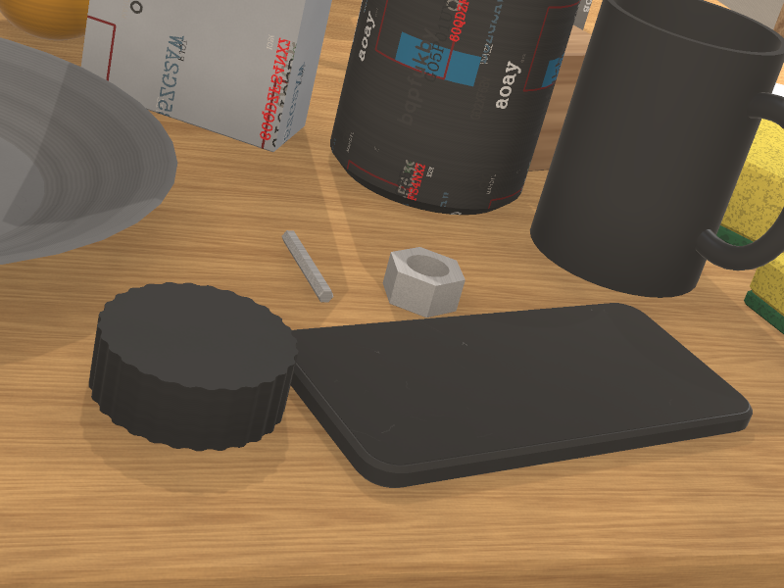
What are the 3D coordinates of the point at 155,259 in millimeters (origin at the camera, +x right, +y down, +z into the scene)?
(-84, -12, 463)

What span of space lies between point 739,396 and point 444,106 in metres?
0.17

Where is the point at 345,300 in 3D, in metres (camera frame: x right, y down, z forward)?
(-0.017, 0.002, 0.469)

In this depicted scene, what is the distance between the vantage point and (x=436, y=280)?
1.538ft

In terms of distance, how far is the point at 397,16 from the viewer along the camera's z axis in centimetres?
52.1

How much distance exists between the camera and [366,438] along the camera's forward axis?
381mm

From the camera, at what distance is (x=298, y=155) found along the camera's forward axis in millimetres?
575

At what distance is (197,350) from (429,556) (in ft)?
0.29

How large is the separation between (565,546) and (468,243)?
18.9cm

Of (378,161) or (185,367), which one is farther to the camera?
(378,161)

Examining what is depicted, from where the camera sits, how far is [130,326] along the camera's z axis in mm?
380

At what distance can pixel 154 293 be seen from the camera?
40.0 centimetres

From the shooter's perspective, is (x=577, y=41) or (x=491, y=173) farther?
(x=577, y=41)

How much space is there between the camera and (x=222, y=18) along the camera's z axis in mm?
552

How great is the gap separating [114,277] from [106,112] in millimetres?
100

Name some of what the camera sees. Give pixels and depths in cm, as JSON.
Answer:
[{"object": "nut", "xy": [423, 281], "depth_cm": 46.6}]

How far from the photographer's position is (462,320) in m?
0.46

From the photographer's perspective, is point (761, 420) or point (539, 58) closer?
point (761, 420)
